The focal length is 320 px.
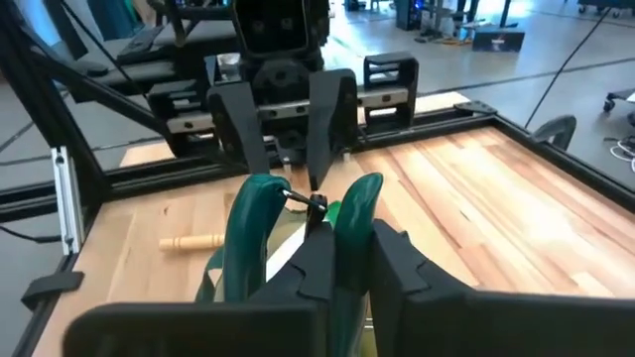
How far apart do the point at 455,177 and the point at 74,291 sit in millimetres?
537

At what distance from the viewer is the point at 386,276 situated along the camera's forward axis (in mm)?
73

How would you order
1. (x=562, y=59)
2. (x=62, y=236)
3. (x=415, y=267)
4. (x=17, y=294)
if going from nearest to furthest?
(x=415, y=267), (x=17, y=294), (x=62, y=236), (x=562, y=59)

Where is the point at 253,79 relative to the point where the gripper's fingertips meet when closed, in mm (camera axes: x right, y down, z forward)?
(-52, -85, 107)

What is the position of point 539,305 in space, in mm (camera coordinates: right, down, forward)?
(25, 14, 35)

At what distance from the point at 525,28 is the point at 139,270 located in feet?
17.372

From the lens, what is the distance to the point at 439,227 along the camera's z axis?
420 mm

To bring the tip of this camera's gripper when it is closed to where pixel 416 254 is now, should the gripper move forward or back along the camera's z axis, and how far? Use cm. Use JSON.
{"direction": "back", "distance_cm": 2.9}

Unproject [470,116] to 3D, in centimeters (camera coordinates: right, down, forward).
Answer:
(30.5, -12.2, 62.7)

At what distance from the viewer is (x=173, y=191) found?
52.5 centimetres

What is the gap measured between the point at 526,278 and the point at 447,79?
301.6cm

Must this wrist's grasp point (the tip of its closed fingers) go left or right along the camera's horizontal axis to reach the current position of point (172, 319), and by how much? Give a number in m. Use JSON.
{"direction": "left", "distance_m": 0.026}

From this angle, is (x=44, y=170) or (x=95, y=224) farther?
(x=44, y=170)

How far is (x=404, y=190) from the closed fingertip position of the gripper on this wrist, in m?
0.396

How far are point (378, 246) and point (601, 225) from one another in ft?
1.535

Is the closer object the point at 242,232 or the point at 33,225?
the point at 242,232

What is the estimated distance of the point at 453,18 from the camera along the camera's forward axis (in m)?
4.065

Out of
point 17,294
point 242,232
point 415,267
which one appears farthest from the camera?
point 17,294

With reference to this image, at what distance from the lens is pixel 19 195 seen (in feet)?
1.692

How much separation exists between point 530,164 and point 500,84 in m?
2.757

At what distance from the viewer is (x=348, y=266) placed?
3.66 inches

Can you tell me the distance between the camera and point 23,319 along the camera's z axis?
353mm

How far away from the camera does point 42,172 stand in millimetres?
2107

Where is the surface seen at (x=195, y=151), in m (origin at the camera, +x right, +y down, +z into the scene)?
(-0.089, -0.021, 0.242)

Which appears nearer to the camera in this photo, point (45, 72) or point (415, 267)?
point (415, 267)

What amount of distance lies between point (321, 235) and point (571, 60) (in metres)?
4.147

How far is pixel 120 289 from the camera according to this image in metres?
0.377
